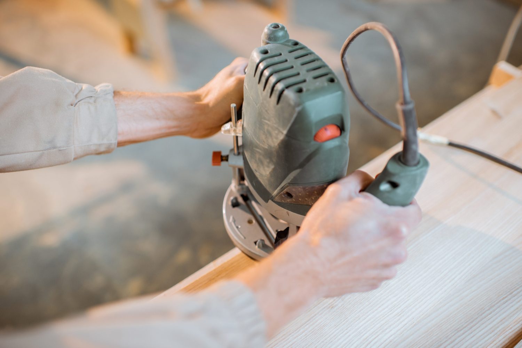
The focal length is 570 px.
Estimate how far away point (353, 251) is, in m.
0.56
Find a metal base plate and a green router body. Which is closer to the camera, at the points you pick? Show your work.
Metal base plate: pixel (250, 223), depth ≈ 70.9 cm
Green router body: pixel (291, 126), depth ≈ 56.7 cm
Compare the depths: 56.7 < 70.9
Answer: green router body
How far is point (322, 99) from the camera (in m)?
0.56
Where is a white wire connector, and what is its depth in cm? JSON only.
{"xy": [433, 138], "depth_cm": 78.3}
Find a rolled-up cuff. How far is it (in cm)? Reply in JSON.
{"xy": [95, 121], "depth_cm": 71.4}
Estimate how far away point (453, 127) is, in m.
0.82
